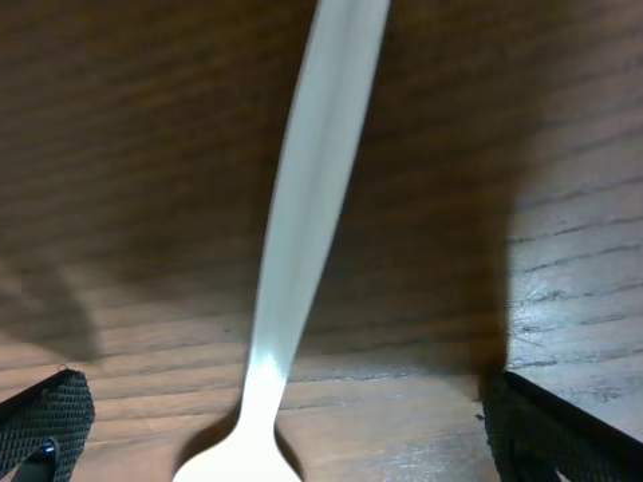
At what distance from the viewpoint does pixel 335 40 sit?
0.223 ft

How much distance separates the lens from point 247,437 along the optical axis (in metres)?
0.107

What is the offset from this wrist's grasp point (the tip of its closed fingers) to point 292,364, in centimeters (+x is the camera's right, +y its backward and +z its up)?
(0.3, -0.5, 0.5)

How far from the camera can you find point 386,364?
0.099 metres

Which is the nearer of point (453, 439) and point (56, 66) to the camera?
point (56, 66)

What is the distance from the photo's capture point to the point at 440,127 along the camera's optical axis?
76 millimetres

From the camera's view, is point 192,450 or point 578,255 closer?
point 578,255

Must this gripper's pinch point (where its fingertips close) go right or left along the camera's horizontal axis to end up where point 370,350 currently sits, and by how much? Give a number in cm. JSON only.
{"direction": "right", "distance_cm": 2.0}

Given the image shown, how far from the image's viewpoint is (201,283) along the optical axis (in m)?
0.090

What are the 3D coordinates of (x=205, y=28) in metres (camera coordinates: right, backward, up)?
(-0.019, -0.069, 0.034)

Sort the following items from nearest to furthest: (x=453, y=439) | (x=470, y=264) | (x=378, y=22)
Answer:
(x=378, y=22), (x=470, y=264), (x=453, y=439)

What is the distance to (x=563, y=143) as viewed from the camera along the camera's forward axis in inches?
3.03

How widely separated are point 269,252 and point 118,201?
31mm

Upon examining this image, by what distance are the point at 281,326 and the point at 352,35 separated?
5.7 cm

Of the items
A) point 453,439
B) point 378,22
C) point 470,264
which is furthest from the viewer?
point 453,439

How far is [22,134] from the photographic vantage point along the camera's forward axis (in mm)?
76

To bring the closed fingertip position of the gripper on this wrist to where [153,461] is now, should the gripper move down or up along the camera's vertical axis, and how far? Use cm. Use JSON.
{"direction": "down", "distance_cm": 2.7}

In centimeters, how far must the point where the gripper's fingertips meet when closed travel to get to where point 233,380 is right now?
1.3

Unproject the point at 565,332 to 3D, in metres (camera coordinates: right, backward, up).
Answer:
(0.050, -0.094, -0.019)

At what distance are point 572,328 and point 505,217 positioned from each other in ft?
0.100

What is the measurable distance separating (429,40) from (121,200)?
2.44 inches

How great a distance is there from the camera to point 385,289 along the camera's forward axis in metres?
0.090

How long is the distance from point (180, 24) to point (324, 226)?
0.138ft

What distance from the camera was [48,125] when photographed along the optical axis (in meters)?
0.075

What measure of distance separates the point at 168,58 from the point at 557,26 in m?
0.061

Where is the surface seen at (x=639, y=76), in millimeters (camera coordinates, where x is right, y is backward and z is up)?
(50, -72, 26)
